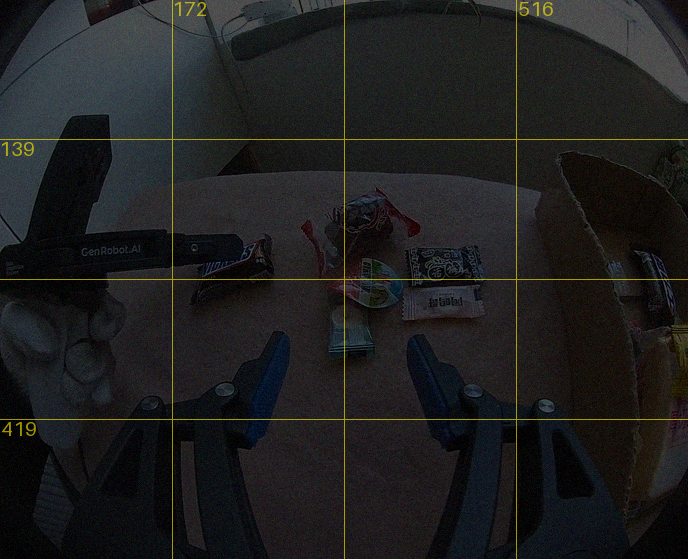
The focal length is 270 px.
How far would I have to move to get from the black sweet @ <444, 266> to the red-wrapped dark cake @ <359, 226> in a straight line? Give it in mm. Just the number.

59

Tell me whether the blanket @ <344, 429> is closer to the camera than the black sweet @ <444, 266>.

yes

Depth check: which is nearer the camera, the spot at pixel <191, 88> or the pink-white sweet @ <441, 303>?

pink-white sweet @ <441, 303>

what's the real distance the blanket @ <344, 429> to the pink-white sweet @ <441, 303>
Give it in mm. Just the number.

90

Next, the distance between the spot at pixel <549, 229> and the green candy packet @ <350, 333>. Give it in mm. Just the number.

155

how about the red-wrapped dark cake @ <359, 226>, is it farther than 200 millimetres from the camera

no

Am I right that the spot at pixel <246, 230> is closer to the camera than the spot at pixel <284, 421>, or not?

no

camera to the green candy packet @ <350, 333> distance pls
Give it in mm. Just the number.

147

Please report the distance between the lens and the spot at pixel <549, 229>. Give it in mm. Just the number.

143

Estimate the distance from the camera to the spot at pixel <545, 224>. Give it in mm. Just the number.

151

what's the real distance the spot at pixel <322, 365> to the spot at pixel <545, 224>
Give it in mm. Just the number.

183

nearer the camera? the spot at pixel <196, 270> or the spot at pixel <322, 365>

spot at pixel <322, 365>

